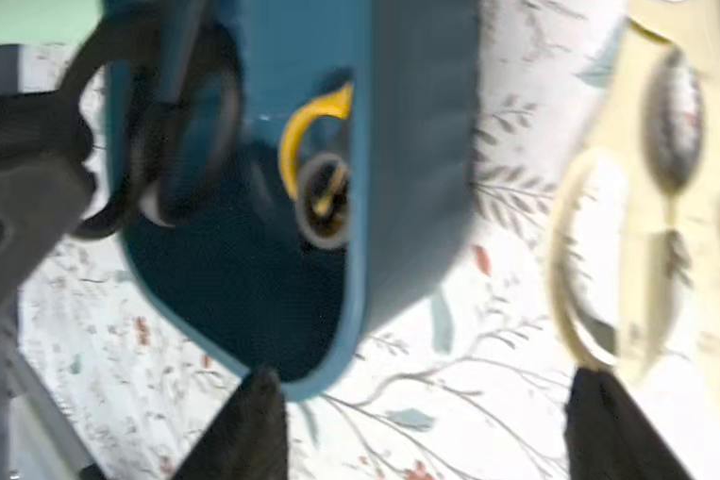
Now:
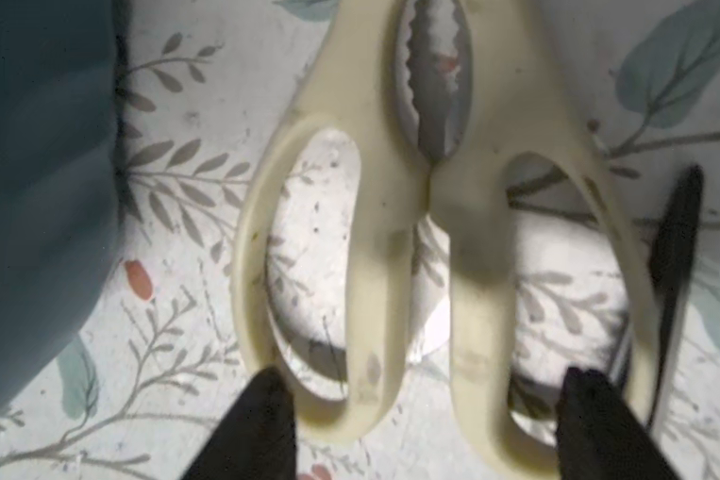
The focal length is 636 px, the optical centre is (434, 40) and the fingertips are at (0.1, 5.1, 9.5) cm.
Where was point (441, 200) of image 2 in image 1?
[682, 219]
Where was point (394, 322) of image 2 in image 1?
[651, 308]
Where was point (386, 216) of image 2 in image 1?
[643, 227]
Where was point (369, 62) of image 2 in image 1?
[632, 116]
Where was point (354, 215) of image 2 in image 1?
[622, 226]
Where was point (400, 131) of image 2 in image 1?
[653, 165]
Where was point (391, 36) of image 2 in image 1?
[647, 98]
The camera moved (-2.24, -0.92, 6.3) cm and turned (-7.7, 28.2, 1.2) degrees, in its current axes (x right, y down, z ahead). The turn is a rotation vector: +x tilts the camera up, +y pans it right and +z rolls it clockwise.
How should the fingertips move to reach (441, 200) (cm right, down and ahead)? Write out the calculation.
Match in image 1: (682, 219)
Lens distortion: small
Corrected for the turn = (682, 219) rotated by (7.7, -28.2, -1.2) degrees = (357, 118)
Parallax in x = 357 − 441 = -84 px
Pixels from centre = 357 − 434 = -77 px
Depth = (focal length × move right − pixels from centre × move ahead) ÷ parallax = (636 × (-2.24) − (-77) × 6.3) ÷ (-84) = (-1424.64 − (-485.1)) ÷ (-84) = -939.54 ÷ (-84) = 11.2 cm
Right of the camera ≈ 0.1 cm
Down from the camera ≈ 2.6 cm
Offset = (right, down, depth) − fingertips = (0.1, 2.6, 11.2) − (0.1, 5.1, 9.5) = (0.0, -2.5, 1.7) cm
Between the fingers? no
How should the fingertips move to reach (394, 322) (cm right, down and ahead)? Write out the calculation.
Match in image 1: (651, 308)
Lens distortion: small
Corrected for the turn = (651, 308) rotated by (7.7, -28.2, -1.2) degrees = (331, 201)
Parallax in y = 201 − 322 = -121 px
Pixels from centre = 201 − 40 = 161 px
Depth = (focal length × move down − pixels from centre × move ahead) ÷ parallax = (636 × (-0.92) − 161 × 6.3) ÷ (-121) = (-585.12 − 1014.3) ÷ (-121) = -1599.42 ÷ (-121) = 13.2 cm
Right of the camera ≈ -0.8 cm
Down from the camera ≈ 5.5 cm
Offset = (right, down, depth) − fingertips = (-0.8, 5.5, 13.2) − (0.1, 5.1, 9.5) = (-0.9, 0.4, 3.7) cm
Between the fingers? no
